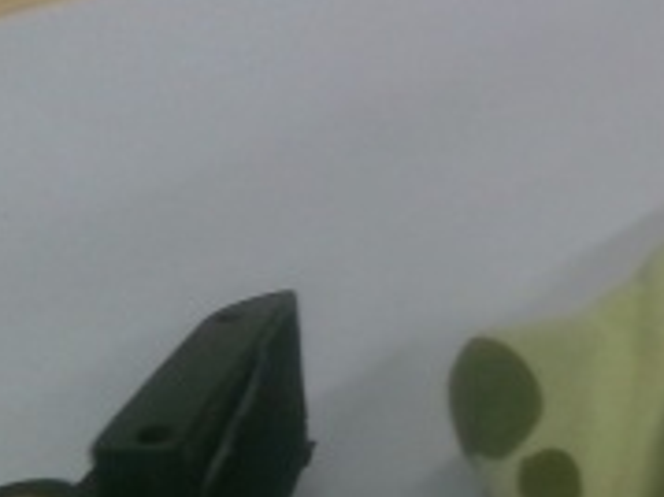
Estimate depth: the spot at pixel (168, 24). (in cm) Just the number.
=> 16.5
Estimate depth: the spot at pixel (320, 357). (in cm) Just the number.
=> 11.8
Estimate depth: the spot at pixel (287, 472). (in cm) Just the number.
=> 9.2
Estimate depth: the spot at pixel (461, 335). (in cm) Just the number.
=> 11.8
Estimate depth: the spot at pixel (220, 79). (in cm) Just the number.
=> 15.5
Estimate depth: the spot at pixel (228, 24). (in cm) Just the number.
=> 16.4
